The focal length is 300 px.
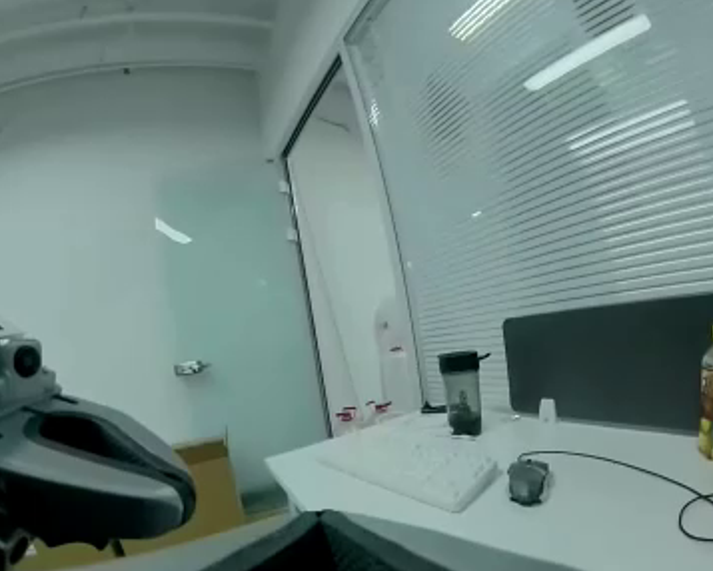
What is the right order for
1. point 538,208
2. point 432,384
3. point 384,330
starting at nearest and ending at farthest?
point 538,208, point 432,384, point 384,330

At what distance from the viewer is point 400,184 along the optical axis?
1.11 m

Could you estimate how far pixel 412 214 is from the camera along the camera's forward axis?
106.9 cm

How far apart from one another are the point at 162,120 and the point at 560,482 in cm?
274.0

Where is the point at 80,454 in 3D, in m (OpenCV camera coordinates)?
(-0.115, 0.064, 0.081)

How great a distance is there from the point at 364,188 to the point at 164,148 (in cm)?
156.4

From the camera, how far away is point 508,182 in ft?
2.51

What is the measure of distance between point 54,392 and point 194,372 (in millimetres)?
1716

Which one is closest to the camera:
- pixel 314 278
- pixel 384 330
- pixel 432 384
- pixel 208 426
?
pixel 432 384

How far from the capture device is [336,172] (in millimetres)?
2538

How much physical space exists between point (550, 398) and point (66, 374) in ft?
7.48

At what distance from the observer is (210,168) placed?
1.92 metres

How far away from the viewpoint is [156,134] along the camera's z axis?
184.7 cm

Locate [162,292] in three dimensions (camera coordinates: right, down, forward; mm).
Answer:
(-1158, -5, 1619)

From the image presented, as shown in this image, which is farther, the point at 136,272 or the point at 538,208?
the point at 136,272

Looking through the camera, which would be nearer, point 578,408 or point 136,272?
point 578,408

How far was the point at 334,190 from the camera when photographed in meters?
2.48

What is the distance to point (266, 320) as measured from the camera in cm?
181.4

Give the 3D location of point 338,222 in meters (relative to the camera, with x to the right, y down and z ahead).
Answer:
(-0.137, -0.499, 2.433)

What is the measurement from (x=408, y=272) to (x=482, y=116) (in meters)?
0.54

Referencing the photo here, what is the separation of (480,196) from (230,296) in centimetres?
147.8

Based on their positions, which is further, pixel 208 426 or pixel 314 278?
pixel 314 278

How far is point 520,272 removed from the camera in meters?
0.74
